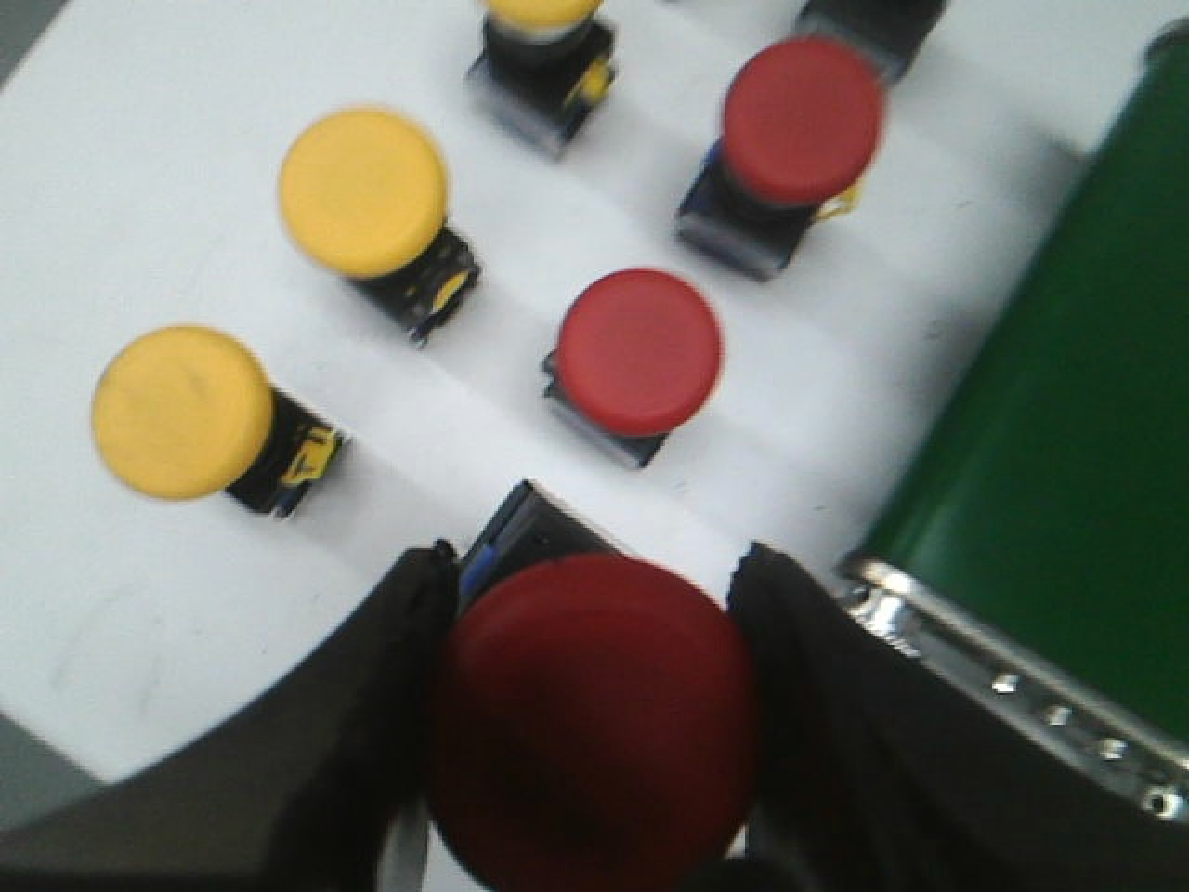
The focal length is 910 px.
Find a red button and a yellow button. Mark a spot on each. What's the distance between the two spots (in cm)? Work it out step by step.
Red button: pixel (638, 342), depth: about 20.5 cm
Yellow button: pixel (182, 400), depth: about 20.0 cm
Gap across the image: about 10.0 cm
Depth gap = 20.5 - 20.0 = 0.5 cm
Straight-line distance = sqrt(gap across the image^2 + depth gap^2) = sqrt(10.0^2 + 0.5^2) = 10.0 cm
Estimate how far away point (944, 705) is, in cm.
8.4
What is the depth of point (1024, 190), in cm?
29.3
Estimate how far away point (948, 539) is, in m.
0.204
